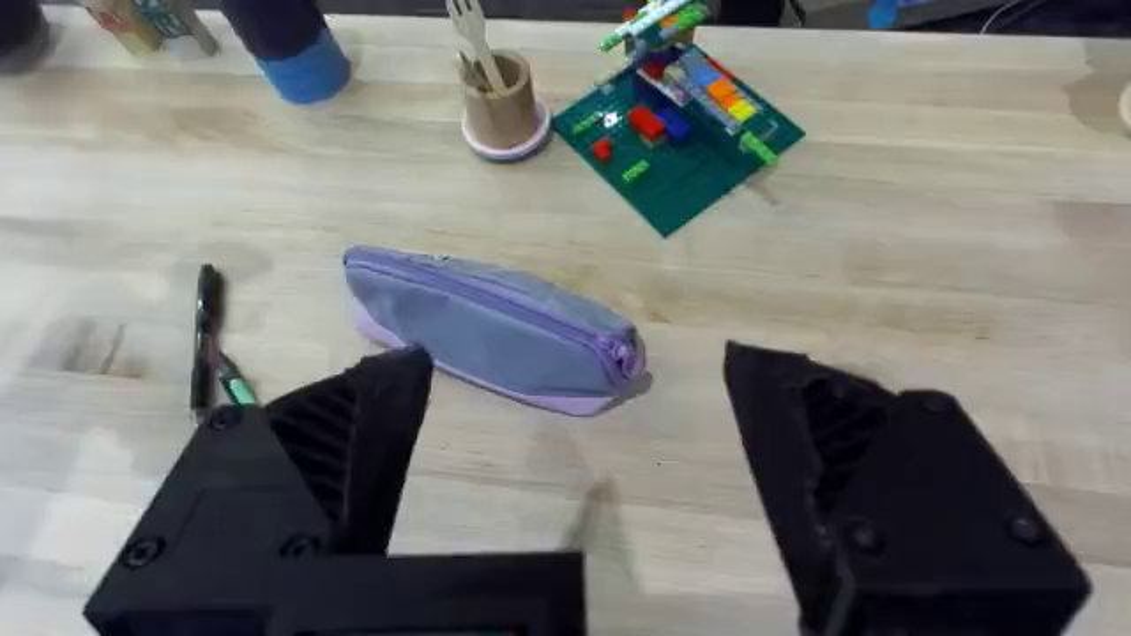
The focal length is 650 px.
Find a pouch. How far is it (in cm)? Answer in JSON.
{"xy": [520, 336], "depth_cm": 41.0}
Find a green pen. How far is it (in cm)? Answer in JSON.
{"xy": [234, 382], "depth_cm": 49.5}
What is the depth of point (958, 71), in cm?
57.1
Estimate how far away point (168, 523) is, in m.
0.112
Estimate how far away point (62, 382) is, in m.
0.519
